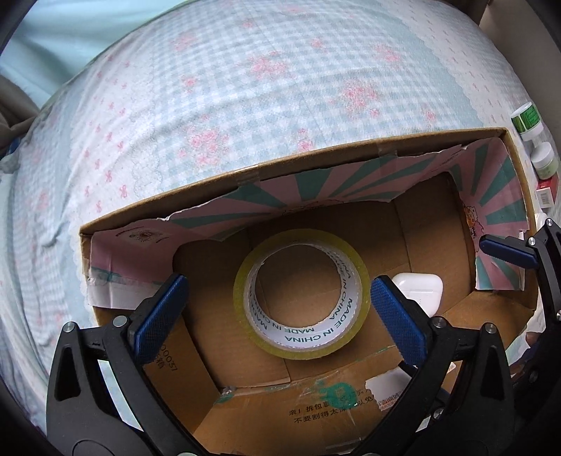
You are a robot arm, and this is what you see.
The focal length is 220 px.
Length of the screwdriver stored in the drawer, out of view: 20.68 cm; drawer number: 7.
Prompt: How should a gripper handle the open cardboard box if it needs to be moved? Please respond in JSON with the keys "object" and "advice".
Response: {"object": "open cardboard box", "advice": "Grip a wall firmly but without crushing it, keep the box level so that its contents do not spill, and move it slowly."}

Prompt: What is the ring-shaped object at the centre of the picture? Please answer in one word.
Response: Tape

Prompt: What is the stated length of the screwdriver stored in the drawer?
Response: The stated length of the screwdriver is 20.68 cm.

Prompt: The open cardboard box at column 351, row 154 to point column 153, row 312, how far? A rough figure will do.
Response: 11 cm or so.

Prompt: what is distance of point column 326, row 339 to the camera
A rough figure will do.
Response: Point column 326, row 339 sits about 13 cm away.

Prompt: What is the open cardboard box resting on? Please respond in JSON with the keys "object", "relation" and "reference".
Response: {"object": "open cardboard box", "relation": "on", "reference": "light-coloured cloth with a checked and floral pattern"}

